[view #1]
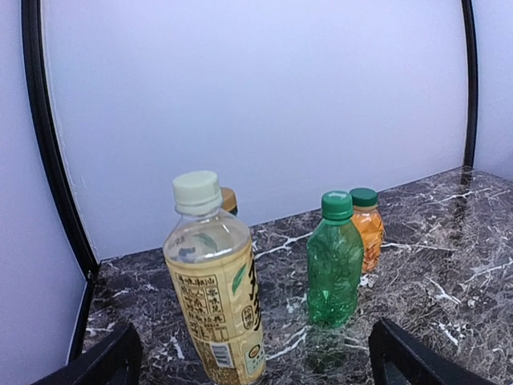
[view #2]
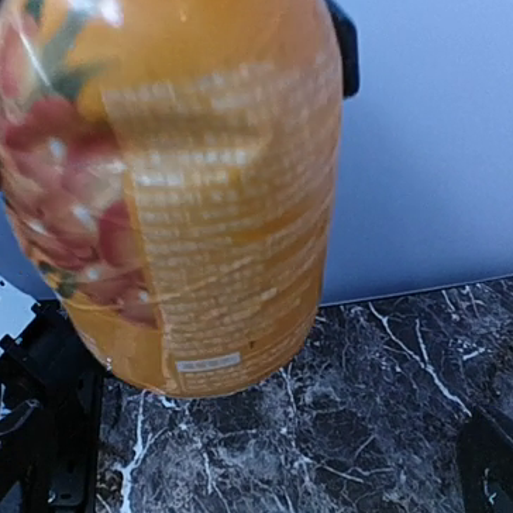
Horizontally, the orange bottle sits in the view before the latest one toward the right.
